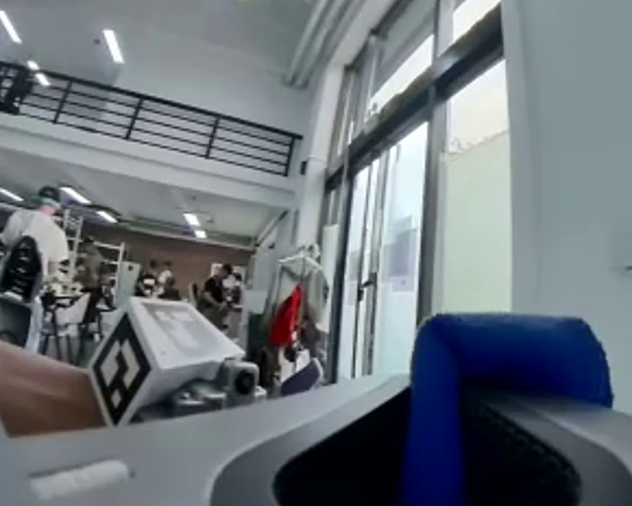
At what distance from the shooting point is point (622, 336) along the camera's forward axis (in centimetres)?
50.5

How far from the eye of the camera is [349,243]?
10.623 feet

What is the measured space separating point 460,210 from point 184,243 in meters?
7.062

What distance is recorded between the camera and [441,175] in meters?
1.809

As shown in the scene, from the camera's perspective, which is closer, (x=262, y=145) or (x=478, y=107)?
(x=478, y=107)

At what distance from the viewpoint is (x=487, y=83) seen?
1487mm

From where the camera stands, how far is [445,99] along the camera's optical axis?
6.098 ft

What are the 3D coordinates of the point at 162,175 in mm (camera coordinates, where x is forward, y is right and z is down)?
(5089, -2370, -1105)

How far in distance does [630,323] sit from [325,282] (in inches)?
118.54

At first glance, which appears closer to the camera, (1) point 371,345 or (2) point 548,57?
(2) point 548,57

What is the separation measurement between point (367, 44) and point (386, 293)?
3359 mm

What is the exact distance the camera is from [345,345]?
3.027m

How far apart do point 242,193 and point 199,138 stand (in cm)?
110.1

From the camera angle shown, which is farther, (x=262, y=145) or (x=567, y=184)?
(x=262, y=145)

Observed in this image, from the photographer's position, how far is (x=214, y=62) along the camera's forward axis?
520.8 cm

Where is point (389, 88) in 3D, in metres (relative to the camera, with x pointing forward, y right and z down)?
(3.100, 0.670, -1.695)

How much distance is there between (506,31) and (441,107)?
37.52 inches

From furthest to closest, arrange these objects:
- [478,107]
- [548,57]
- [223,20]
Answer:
[223,20]
[478,107]
[548,57]

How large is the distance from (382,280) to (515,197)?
1.585m

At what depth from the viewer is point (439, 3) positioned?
1.969 m

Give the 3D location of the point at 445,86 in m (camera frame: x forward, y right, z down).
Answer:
(1.812, 0.767, -1.067)

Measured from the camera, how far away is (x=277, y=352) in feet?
10.445

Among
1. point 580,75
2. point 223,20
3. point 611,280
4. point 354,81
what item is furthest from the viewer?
point 223,20
